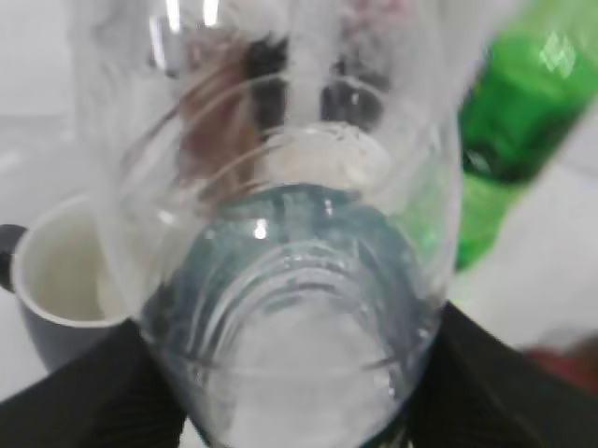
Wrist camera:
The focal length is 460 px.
For this image, is pixel x=486, y=363 less than 10 cm away from the camera?

Yes

How far back from the lens is pixel x=499, y=239? Tell me briefly.

Roughly 37.2 cm.

Based on this photo, what's the distance between pixel x=567, y=160 and pixel x=581, y=149? Tell me briefly.

Close to 1.4 cm.

Could you estimate how far pixel x=503, y=328 is from the camera? Tell me briefly.

Depth: 31.7 cm.

